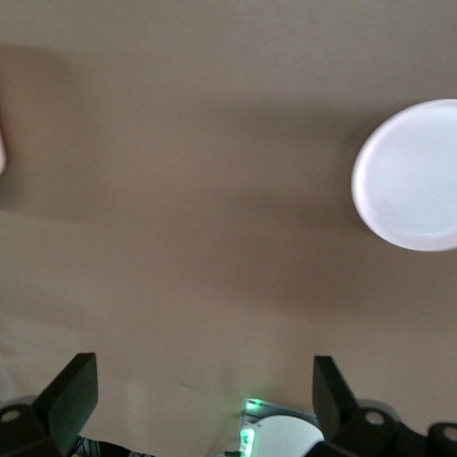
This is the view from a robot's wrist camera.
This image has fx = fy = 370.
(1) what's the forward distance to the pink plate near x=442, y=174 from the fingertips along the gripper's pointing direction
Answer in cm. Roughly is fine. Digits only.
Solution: 29
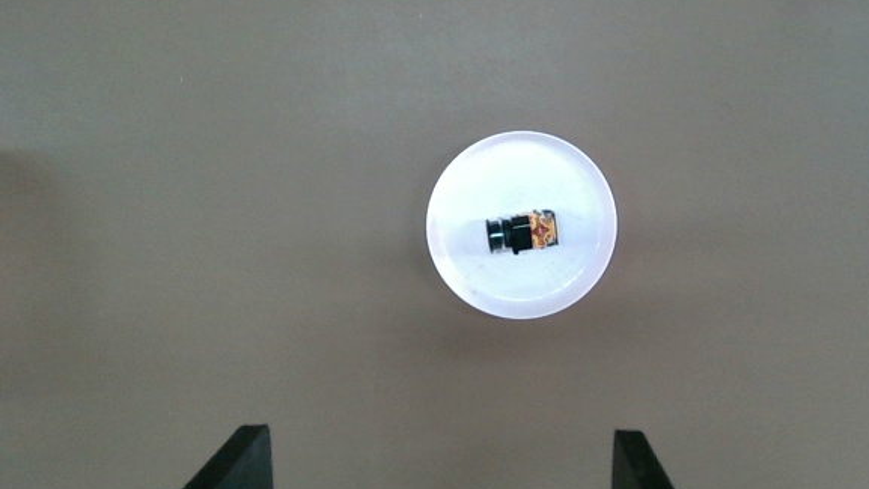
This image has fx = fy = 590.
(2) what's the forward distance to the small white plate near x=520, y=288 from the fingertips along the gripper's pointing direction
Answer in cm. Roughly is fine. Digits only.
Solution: 42
